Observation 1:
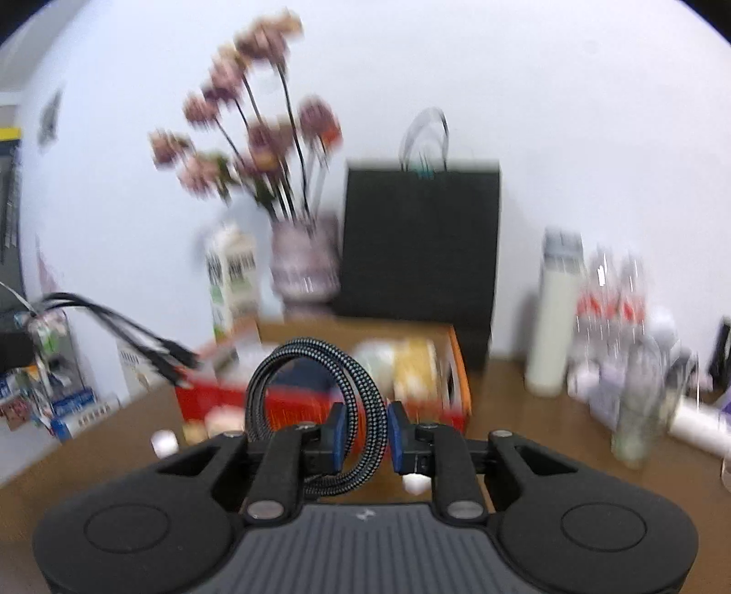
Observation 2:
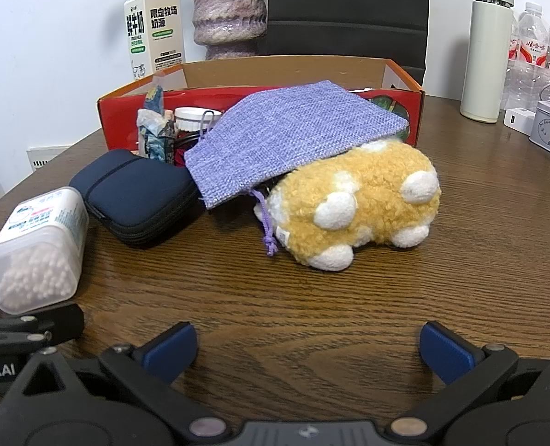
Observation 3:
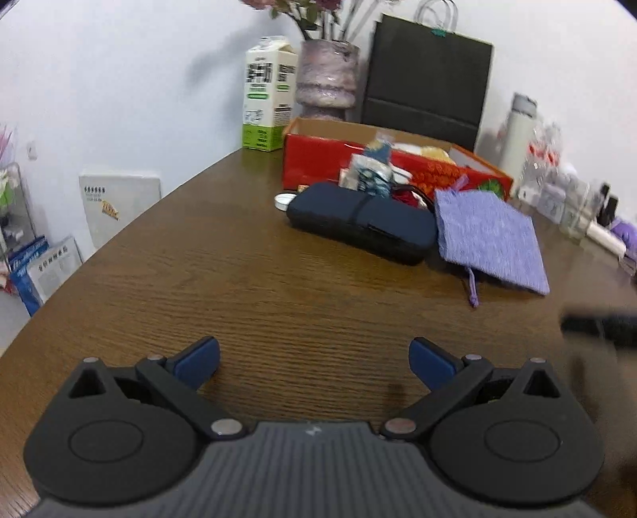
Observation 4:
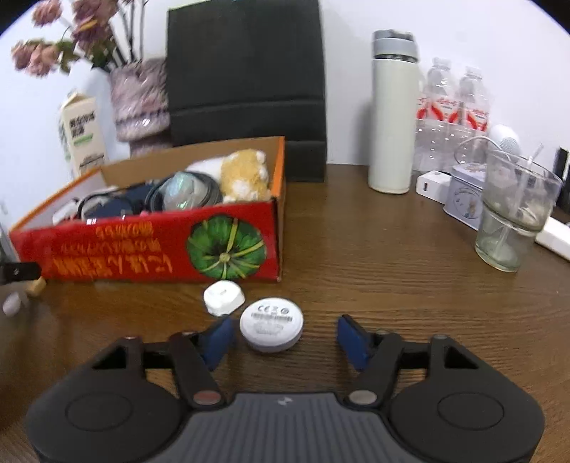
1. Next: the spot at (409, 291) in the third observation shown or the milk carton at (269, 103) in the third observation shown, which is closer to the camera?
The spot at (409, 291) in the third observation shown.
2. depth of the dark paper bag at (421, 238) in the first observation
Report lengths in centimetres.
About 51.3cm.
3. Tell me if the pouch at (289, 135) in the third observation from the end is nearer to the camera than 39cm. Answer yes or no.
Yes.
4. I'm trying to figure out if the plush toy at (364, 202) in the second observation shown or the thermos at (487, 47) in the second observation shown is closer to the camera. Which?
The plush toy.
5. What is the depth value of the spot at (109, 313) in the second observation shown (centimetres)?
About 17.7cm.
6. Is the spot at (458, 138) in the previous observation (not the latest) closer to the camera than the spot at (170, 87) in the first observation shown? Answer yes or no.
Yes.
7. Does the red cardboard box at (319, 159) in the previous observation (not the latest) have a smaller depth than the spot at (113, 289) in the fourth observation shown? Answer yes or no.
No.
